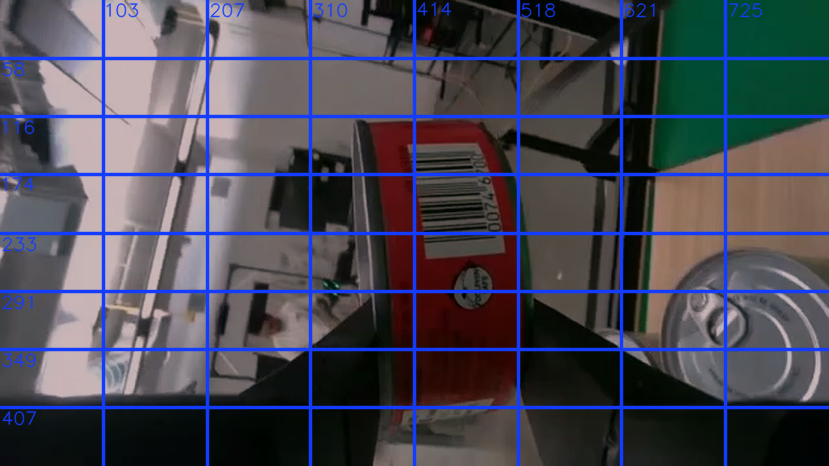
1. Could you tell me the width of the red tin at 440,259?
3.2 cm
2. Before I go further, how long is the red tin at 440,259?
6.9 cm
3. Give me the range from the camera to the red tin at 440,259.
8.2 cm
